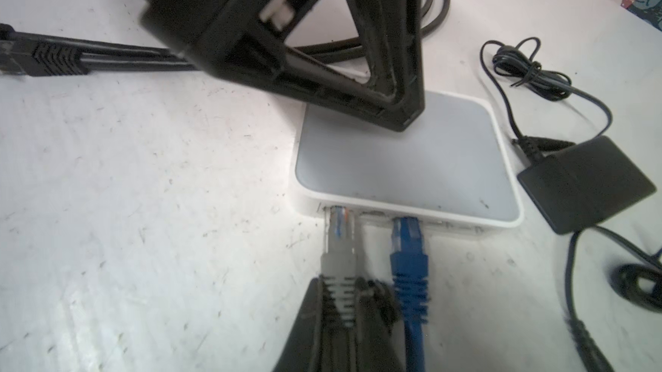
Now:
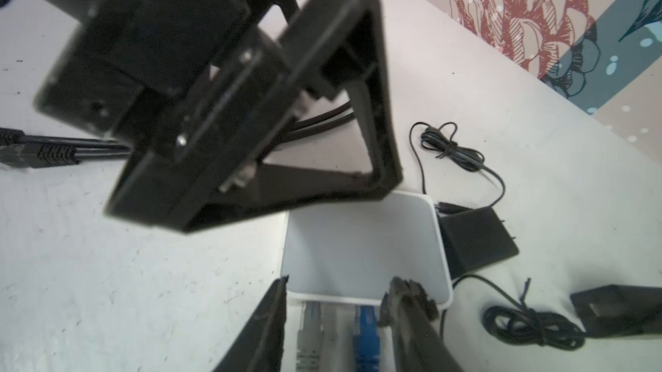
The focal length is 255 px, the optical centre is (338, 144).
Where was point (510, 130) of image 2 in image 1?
[602, 63]
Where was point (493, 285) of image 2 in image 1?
[619, 238]
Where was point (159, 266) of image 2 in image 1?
[199, 199]
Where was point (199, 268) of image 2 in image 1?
[250, 204]
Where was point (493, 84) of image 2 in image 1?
[573, 11]
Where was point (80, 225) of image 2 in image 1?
[95, 145]
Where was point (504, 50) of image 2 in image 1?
out of view
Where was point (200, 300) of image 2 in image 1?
[256, 243]
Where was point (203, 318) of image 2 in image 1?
[262, 265]
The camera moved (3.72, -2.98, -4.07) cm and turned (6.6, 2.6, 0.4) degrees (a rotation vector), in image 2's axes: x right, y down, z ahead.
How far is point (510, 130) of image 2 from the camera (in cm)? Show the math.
Match in image 1: (602, 63)
Lens distortion: small
With the camera's turn undone = (602, 63) rotated by (-6.6, -2.6, -0.4) degrees = (572, 95)
Parallax in x = 572 - 510 = 62 px
Pixels from centre = 572 - 338 = 234 px
Depth = (focal length × move right - pixels from centre × move ahead) / parallax = (255 × 3.72 - 234 × (-4.07)) / 62 = (948.6 - (-952.38)) / 62 = 1900.98 / 62 = 30.7 cm
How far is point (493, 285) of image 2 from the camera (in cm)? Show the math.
Match in image 1: (619, 238)
Lens distortion: small, but non-square pixels can throw off triangulation
Depth by eye ≈ 18.0 cm
